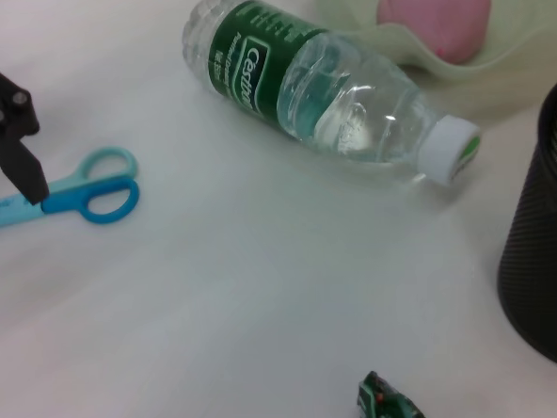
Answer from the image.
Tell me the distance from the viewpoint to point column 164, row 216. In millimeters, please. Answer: Estimated at 318 mm.
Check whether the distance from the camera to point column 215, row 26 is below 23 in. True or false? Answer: True
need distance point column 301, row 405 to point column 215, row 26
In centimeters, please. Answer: Close to 20.4 cm.
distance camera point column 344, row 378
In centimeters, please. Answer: Maybe 25.1 cm.
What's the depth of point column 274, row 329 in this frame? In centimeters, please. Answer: The camera is 26.9 cm from point column 274, row 329.
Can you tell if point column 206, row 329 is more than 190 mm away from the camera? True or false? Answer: True
